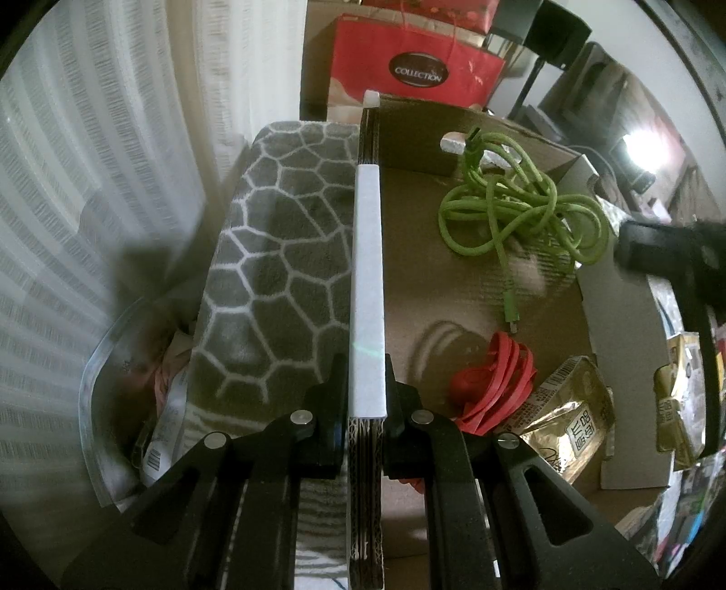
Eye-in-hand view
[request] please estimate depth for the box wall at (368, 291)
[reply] around 9.5 cm
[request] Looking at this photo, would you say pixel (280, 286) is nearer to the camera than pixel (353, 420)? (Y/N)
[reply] N
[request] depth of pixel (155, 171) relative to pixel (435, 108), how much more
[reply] around 6.1 cm
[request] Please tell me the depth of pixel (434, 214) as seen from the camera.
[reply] around 18.2 cm
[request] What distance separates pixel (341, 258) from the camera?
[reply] around 16.1 cm
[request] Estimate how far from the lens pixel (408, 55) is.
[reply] around 36.0 cm
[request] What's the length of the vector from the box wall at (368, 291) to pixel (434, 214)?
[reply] around 11.2 cm
